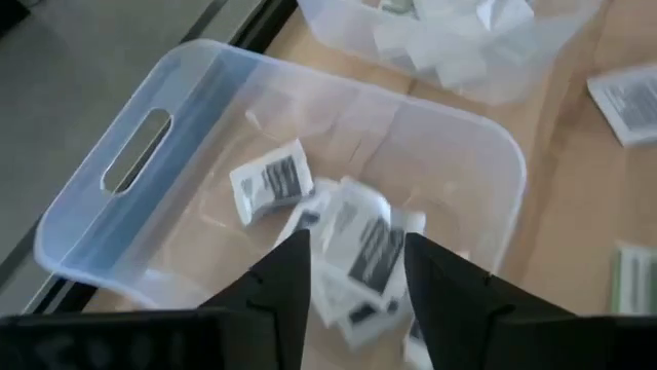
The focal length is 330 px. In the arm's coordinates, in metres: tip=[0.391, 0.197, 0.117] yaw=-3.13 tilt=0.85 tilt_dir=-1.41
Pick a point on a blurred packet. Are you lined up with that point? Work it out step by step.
Blurred packet: pixel (370, 242)
Where the gripper would land if lowered straight down: (373, 286)
Gap right in the image ~ -0.001 m
Gap up in the image ~ 0.022 m
Image right, in the arm's axes = (cos(yaw), sin(yaw)) = (cos(-3.13), sin(-3.13)) = (-1.000, -0.012)
Image up, in the arm's axes = (-sin(yaw), cos(yaw)) = (0.012, -1.000)
Move = gap right * image right + gap up * image up = -0.001 * (-1.000, -0.012) + 0.022 * (0.012, -1.000) = (0.001, -0.022) m
Goal = tip + move = (0.391, 0.197) + (0.001, -0.022) = (0.392, 0.175) m
Distance to move = sqrt(0.001**2 + (-0.022)**2) = 0.022 m
Lined up (within 0.02 m)? 0.022 >= 0.02, so no
